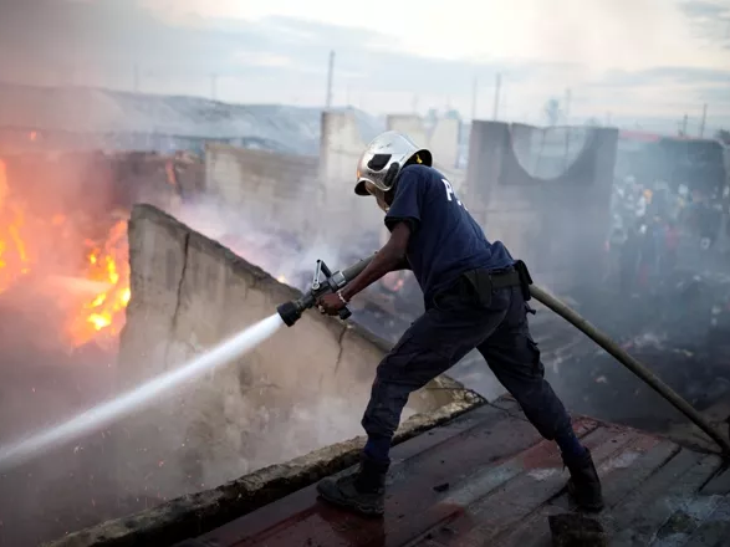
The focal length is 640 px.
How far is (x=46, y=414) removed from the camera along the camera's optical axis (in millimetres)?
11081

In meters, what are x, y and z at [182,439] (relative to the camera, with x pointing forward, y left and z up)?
(7.11, 2.03, -1.84)

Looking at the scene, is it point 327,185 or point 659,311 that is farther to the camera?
point 327,185

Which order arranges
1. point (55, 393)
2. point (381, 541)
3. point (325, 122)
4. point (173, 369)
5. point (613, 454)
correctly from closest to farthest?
1. point (381, 541)
2. point (613, 454)
3. point (173, 369)
4. point (55, 393)
5. point (325, 122)

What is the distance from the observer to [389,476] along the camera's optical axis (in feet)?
11.5

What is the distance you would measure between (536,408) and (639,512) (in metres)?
0.73

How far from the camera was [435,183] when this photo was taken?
123 inches

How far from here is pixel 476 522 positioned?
306cm

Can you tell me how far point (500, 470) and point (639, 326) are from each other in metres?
11.1

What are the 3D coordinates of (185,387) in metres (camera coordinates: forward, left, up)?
(7.11, 1.99, -1.26)

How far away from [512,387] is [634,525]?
87 centimetres

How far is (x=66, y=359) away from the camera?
40.0 feet

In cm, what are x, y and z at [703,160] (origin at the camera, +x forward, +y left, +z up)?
(2248, -1206, 401)

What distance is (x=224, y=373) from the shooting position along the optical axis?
6693mm

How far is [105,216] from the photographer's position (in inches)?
688

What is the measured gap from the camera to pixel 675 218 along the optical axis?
63.2 ft

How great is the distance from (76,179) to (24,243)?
12.0 feet

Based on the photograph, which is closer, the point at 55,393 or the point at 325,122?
the point at 55,393

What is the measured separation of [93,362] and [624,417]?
9.10 metres

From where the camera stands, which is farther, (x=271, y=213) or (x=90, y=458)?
(x=271, y=213)

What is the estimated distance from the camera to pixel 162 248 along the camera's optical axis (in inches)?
292

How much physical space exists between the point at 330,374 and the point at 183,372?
2316mm

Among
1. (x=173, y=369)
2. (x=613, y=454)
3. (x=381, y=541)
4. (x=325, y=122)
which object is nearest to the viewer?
(x=381, y=541)
